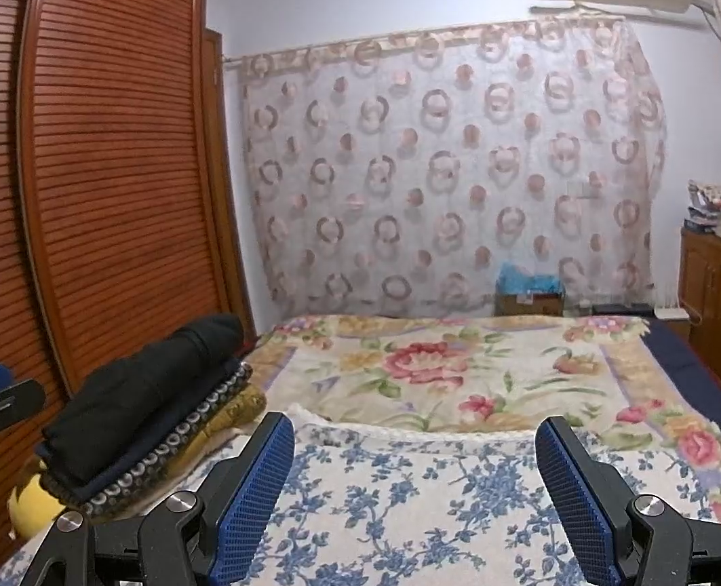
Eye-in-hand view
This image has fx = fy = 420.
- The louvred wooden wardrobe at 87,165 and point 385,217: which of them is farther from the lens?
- Point 385,217, I'd say.
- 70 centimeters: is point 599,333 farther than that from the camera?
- yes
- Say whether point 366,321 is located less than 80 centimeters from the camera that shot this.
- no
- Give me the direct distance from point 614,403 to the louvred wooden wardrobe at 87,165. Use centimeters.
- Around 142 centimeters, point to point.
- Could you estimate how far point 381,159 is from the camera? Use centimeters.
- 208 centimeters or so.
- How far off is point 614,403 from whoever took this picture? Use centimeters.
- 85 centimeters.
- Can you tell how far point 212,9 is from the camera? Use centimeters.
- About 198 centimeters.
